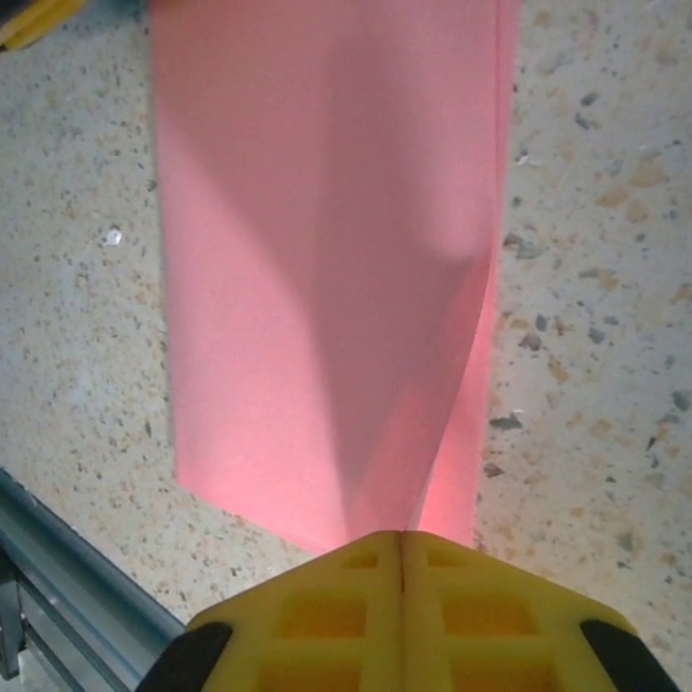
- jaw alignment to the pink sheet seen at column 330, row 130 (mm): left by 14, then up by 63
- fingers to the pink sheet forward along the gripper's pointing direction (mm): 46
